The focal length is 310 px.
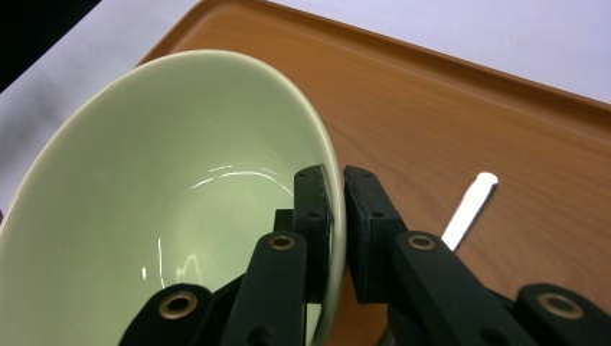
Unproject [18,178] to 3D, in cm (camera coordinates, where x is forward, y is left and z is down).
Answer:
(28.2, 26.1, 0.5)

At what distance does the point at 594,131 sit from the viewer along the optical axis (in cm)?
14.4

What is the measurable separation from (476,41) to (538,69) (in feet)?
0.127

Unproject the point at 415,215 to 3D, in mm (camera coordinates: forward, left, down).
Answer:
(155, -55, 21)

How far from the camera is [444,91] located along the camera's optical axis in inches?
7.04

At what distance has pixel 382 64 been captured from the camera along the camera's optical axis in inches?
7.91

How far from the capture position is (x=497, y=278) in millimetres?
134

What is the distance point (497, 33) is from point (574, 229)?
0.396ft

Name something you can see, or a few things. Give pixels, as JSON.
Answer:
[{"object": "green bowl", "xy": [166, 201]}]

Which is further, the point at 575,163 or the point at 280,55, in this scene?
the point at 280,55

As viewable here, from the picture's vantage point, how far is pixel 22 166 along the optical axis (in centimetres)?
28.8

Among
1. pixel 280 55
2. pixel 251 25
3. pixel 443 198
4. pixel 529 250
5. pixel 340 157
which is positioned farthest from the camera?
pixel 251 25

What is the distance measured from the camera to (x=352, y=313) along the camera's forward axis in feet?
0.480

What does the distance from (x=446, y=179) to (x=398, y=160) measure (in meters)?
0.026

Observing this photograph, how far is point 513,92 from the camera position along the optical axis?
161 mm

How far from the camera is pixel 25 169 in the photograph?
28.5 centimetres

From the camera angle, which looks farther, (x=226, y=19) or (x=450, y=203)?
(x=226, y=19)

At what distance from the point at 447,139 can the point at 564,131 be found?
5.2cm
